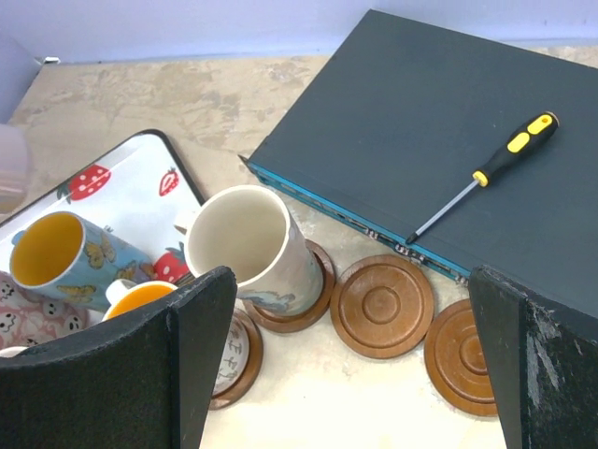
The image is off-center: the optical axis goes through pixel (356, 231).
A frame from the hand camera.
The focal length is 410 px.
Locate the pink mug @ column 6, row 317 relative to the gripper fingertips. Express the answer as x, y, z in centimetres on the camera axes x right, y up, z backward. (-34.0, -6.9, -24.1)
